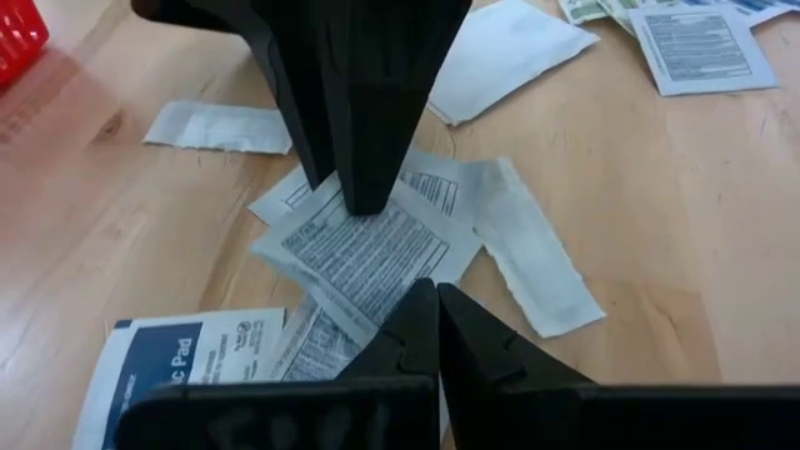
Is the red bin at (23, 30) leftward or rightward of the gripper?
Easy: left.

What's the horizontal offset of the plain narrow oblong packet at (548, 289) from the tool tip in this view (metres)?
Roughly 0.032 m right.

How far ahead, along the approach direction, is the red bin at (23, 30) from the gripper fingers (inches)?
3.9 in.

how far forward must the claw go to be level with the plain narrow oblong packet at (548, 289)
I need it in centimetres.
Estimated 0.8 cm.

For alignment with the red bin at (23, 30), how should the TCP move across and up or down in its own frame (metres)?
Shift 0.177 m left and 0.077 m up.

